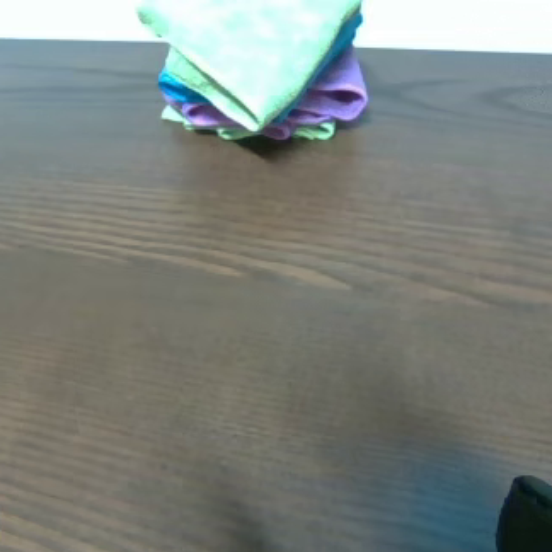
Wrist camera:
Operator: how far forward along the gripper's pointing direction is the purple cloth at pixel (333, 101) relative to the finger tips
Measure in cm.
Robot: 38.1
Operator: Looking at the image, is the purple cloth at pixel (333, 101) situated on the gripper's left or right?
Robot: right
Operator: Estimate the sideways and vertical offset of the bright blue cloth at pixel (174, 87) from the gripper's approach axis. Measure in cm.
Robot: 5.1 left and 3.8 up
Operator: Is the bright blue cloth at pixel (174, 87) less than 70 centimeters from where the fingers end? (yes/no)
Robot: Yes
